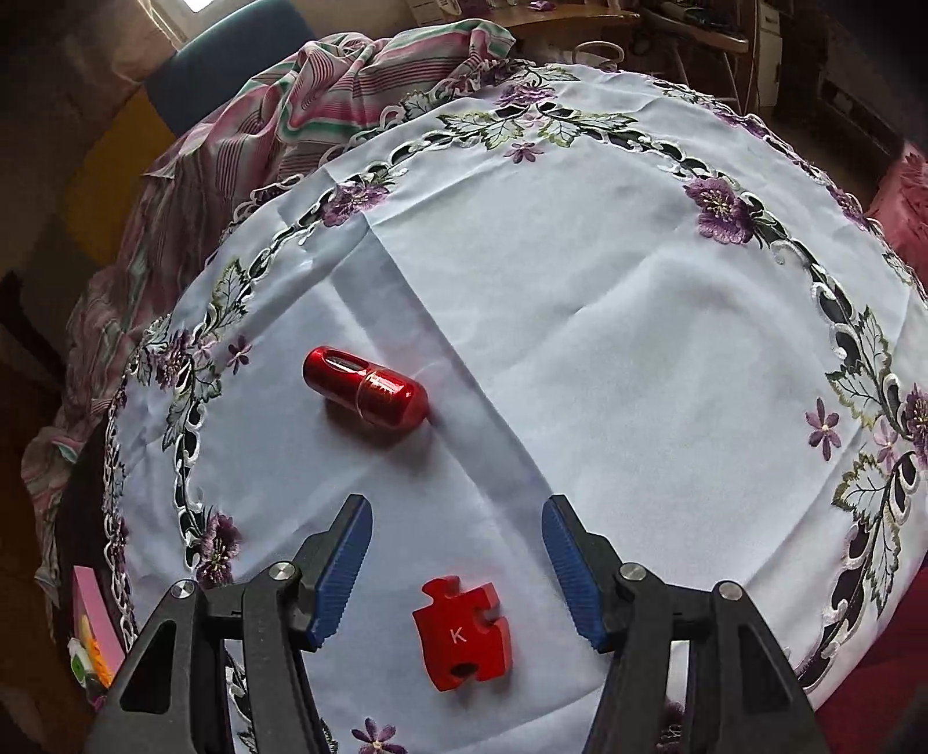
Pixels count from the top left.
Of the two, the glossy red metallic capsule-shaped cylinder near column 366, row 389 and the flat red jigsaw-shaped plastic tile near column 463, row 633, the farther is the glossy red metallic capsule-shaped cylinder.
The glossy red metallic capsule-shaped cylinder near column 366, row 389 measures 2.5 cm across.
